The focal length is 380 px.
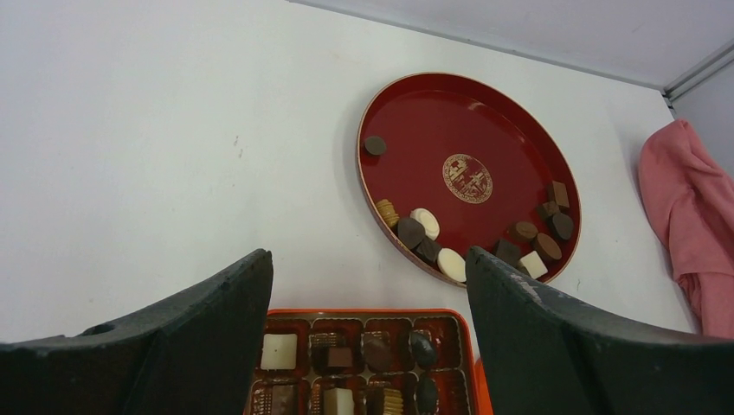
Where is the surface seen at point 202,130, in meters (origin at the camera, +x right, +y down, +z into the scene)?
(-0.176, -0.082, 0.385)

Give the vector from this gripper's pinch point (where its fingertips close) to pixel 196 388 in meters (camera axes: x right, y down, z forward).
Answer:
(-0.037, 0.022, -0.066)

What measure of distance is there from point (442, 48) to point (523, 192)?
255mm

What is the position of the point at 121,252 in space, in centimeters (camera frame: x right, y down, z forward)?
(-21.2, 3.7, 31.3)

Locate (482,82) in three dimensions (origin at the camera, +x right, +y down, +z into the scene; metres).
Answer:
(0.167, -0.192, 0.565)

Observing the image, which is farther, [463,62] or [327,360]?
[463,62]

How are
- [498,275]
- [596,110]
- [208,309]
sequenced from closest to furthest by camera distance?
1. [208,309]
2. [498,275]
3. [596,110]

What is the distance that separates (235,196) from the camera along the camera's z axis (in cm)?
36.5

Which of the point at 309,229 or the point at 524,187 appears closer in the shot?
the point at 309,229

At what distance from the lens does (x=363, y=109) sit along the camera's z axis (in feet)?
1.529

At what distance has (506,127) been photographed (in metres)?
0.531

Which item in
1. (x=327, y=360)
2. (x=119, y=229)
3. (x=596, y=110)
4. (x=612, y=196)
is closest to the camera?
(x=327, y=360)

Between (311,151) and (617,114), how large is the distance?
0.558 m

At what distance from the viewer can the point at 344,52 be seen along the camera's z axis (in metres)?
0.501

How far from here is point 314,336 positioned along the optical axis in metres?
0.302

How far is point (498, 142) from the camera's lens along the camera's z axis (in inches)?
20.22

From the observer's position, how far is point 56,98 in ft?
1.154

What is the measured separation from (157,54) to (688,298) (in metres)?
0.727

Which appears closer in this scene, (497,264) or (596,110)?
(497,264)

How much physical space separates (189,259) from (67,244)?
9.3cm

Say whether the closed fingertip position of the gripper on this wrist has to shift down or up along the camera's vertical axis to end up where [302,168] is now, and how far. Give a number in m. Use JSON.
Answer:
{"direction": "up", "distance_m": 0.062}

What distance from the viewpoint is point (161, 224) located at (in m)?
0.332

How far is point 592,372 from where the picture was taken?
63 mm

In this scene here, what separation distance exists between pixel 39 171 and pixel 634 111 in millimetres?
851

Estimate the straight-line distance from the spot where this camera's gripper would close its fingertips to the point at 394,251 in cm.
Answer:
24.8

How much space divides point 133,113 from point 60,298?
0.185 m

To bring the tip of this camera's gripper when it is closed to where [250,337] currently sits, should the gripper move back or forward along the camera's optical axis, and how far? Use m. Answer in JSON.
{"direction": "back", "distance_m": 0.031}
